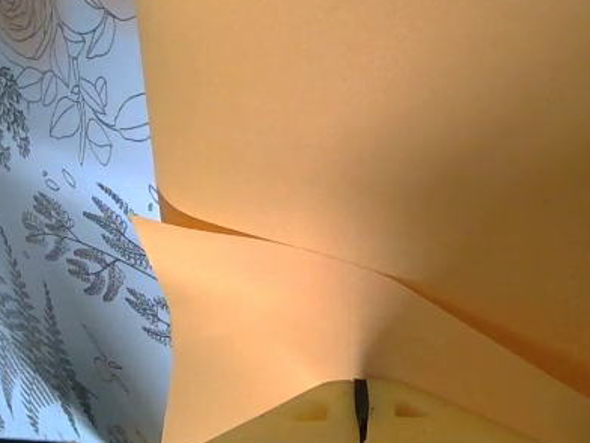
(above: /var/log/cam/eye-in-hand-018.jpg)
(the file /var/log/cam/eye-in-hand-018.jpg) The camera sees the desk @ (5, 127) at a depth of 15.7 centimetres.
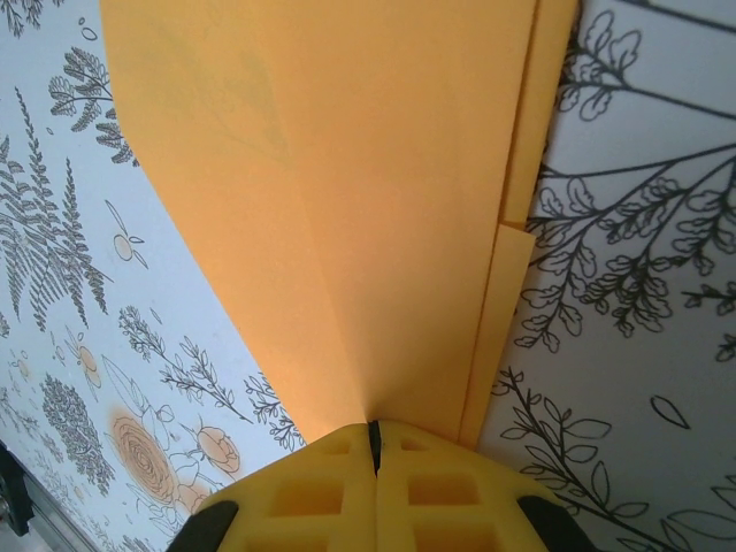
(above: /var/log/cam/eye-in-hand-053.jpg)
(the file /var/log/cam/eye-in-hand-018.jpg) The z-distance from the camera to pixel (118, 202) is 12.9 centimetres.
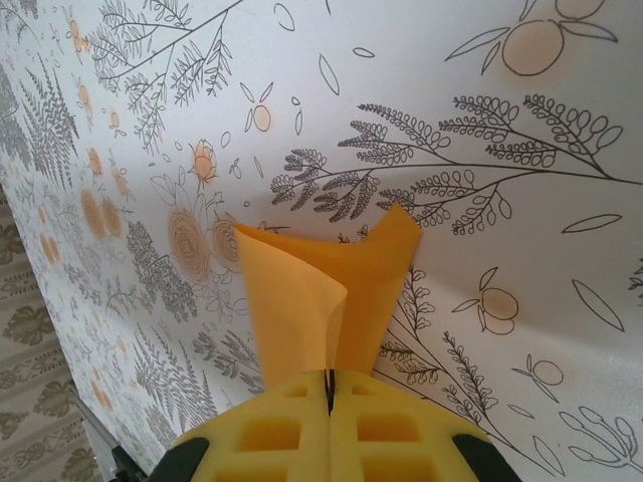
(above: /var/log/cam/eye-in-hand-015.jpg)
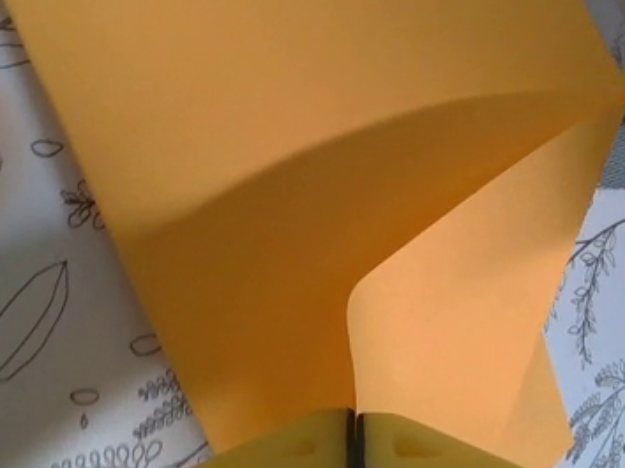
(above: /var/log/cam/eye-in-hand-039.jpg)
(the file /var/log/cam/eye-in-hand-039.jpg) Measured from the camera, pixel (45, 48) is 10.8 centimetres away.
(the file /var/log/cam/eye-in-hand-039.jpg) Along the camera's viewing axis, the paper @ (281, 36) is 13.0 centimetres out.
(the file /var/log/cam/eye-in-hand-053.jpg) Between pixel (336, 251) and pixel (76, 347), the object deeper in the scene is pixel (76, 347).
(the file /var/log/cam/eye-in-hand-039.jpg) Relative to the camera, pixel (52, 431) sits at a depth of 11.1 centimetres.
